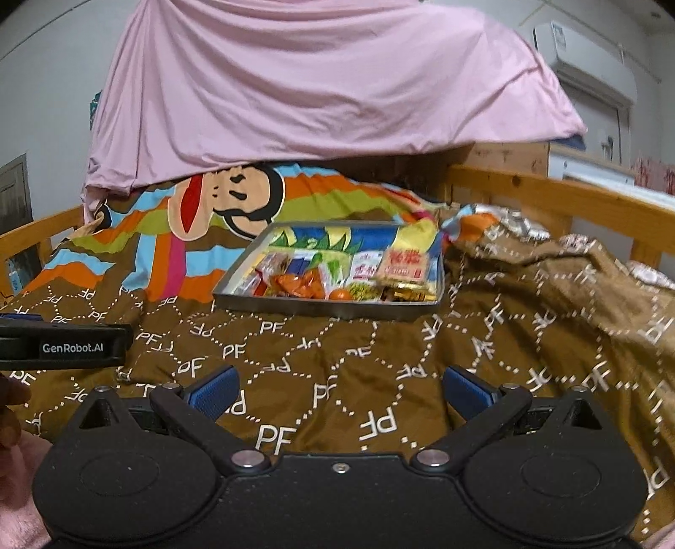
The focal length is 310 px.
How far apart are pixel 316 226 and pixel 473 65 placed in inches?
24.46

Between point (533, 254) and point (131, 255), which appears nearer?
point (533, 254)

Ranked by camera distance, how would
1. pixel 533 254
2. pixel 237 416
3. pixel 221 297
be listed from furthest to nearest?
pixel 221 297
pixel 533 254
pixel 237 416

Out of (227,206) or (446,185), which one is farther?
(446,185)

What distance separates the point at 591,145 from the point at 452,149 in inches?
49.72

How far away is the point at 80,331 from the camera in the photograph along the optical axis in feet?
0.370

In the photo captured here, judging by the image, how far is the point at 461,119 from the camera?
675mm

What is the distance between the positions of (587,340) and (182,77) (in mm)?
1190

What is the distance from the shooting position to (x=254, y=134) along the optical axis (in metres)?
0.768

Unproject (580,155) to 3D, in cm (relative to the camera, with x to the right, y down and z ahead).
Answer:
(49.2, -28.1, 46.4)

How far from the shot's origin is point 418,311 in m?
0.398

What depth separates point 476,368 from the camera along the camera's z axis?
0.280m

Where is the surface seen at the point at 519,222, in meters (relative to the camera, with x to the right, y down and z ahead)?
(0.310, -0.120, 0.479)

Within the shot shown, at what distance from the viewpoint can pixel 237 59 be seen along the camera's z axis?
714mm

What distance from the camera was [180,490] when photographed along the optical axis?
0.138 ft

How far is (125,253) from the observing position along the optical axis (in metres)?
0.552

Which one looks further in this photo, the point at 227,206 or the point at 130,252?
the point at 227,206

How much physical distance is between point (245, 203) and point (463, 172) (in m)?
0.539

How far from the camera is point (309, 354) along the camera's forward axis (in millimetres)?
344

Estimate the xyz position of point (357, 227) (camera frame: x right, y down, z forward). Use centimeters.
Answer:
(3.2, -12.9, 62.7)

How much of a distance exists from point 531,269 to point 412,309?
0.166 meters

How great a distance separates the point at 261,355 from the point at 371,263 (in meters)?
0.238

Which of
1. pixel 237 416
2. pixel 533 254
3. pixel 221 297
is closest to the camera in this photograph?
pixel 237 416
